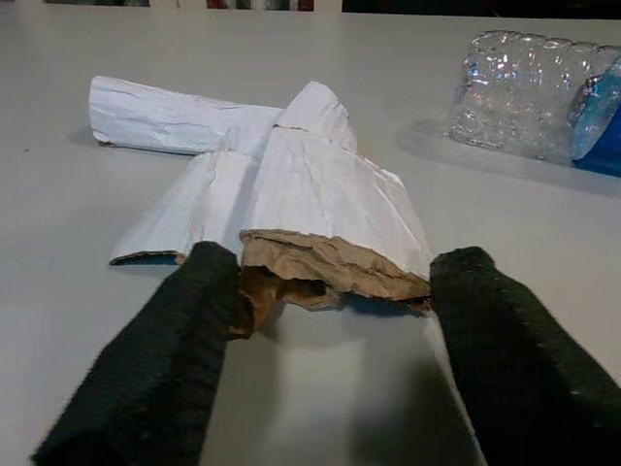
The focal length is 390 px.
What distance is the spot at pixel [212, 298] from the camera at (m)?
0.077 m.
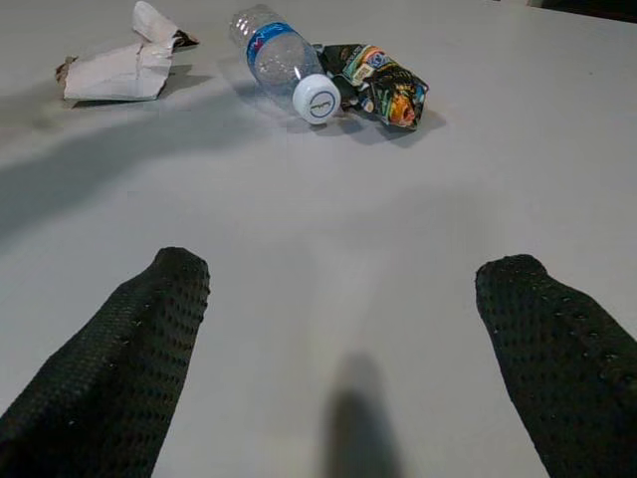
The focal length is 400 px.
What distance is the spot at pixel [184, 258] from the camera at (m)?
0.089 m.
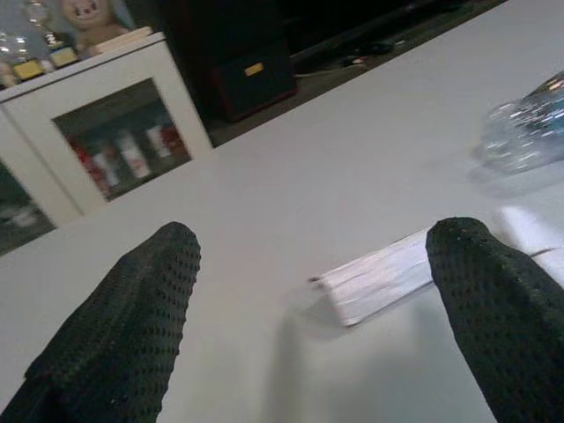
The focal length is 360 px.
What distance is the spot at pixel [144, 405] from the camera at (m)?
0.066 m.
